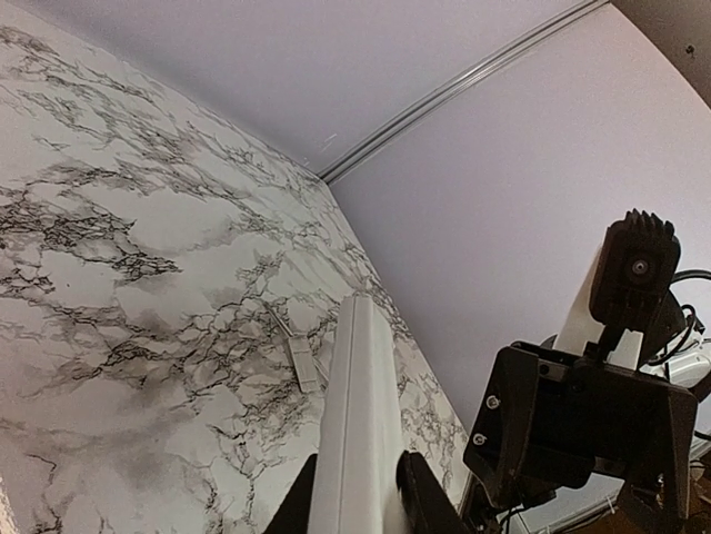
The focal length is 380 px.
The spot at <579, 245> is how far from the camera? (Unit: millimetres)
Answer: 703
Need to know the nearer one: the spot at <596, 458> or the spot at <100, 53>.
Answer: spot at <596, 458>
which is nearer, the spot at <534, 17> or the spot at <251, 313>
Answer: spot at <251, 313>
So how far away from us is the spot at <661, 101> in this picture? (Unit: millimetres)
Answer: 639
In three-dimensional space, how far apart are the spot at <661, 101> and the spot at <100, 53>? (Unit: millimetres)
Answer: 1097
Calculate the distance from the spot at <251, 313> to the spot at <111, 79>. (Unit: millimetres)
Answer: 319
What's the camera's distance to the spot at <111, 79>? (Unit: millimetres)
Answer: 324
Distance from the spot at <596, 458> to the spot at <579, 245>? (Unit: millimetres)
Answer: 660
